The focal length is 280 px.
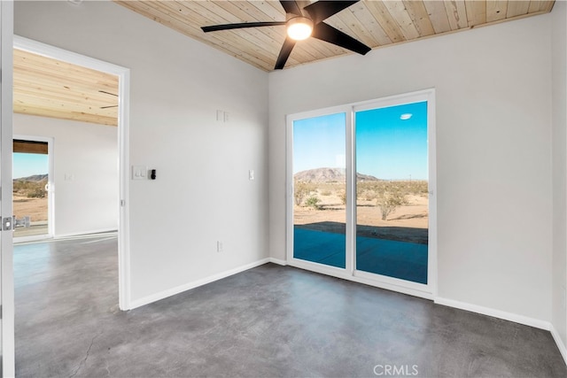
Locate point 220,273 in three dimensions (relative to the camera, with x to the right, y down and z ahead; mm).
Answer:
(-788, 1047, 3525)

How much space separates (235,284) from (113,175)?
17.9 feet

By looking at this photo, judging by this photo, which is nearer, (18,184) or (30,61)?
(30,61)

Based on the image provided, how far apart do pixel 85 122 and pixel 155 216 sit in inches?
208

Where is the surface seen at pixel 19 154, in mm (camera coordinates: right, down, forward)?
(-5508, -720, 5902)

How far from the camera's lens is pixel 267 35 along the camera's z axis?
3018 millimetres

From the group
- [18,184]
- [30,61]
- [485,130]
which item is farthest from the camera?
[18,184]

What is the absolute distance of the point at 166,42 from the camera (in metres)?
2.94

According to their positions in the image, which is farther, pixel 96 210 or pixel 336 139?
pixel 96 210

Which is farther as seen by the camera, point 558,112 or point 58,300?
point 58,300

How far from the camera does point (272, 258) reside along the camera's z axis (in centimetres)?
420

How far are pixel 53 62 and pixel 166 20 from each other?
1512 millimetres

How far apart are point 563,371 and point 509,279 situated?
80 centimetres

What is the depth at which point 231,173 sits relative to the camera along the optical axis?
144 inches

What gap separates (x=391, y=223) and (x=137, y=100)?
2.96m

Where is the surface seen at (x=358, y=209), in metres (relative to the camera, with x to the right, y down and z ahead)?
(0.91, 0.25, 3.44)

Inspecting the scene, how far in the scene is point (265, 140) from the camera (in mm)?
4141

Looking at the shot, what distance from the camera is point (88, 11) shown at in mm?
2379

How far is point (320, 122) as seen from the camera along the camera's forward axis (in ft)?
12.3

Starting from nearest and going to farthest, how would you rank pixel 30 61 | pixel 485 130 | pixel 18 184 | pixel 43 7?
pixel 43 7 → pixel 485 130 → pixel 30 61 → pixel 18 184

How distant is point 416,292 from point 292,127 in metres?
2.54

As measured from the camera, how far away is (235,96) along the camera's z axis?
145 inches

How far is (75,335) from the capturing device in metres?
2.22
